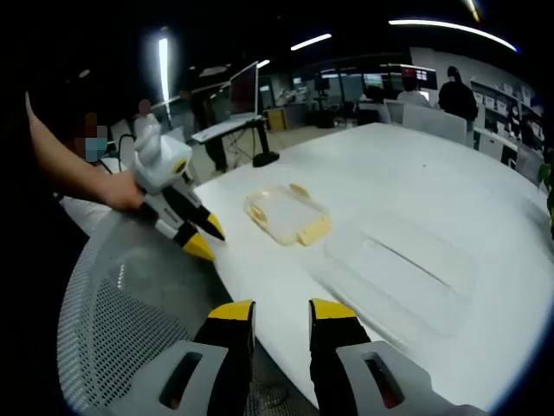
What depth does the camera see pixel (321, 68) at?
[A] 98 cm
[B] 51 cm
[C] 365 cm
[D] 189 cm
C
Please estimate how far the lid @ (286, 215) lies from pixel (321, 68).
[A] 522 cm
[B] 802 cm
A
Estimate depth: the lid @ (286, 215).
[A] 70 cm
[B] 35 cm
B
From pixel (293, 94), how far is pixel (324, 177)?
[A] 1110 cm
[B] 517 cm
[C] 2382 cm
B
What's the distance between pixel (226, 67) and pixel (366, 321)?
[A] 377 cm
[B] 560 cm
B
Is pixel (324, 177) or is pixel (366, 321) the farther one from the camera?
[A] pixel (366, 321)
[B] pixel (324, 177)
B
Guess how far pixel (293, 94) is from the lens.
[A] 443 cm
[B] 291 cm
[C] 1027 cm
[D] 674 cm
A
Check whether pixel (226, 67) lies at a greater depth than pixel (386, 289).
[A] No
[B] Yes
B
